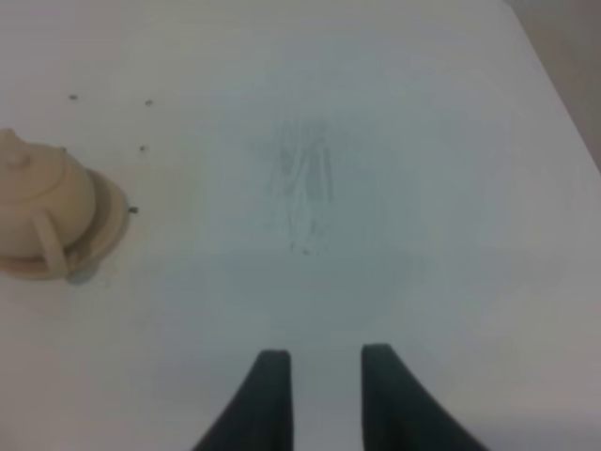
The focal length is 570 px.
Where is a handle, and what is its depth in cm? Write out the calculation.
Position in the image: (54, 258)
Edge pixels: (41, 212), (60, 277)
Apparent size = √((60 − 41)² + (277 − 212)²) = 68 px
Actual size ≈ 4.8 cm
Depth = focal length × actual size ÷ apparent size = 570 × 4.8 ÷ 68 = 40.2 cm
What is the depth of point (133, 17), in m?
0.612
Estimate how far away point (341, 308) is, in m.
0.414
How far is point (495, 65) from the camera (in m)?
0.592
